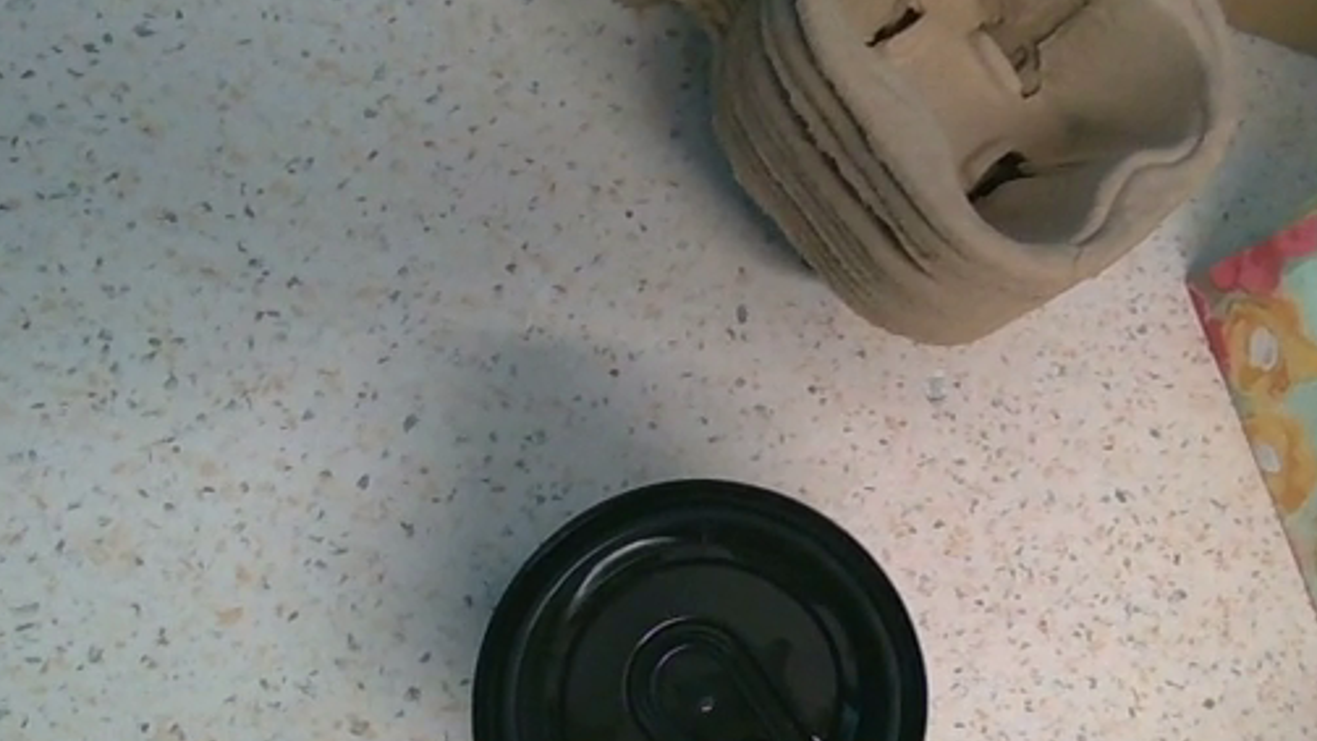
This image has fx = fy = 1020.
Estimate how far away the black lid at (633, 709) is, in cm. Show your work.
Real span ~ 9.2 cm
Opposite edges: (475, 709), (925, 709)
Apparent span = 925 - 475 = 450 px
Distance = focal length * real span / apparent span = 1020 * 9.2 / 450 = 20.9 cm
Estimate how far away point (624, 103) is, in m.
0.287
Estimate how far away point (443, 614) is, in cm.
25.5
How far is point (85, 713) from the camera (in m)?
0.226
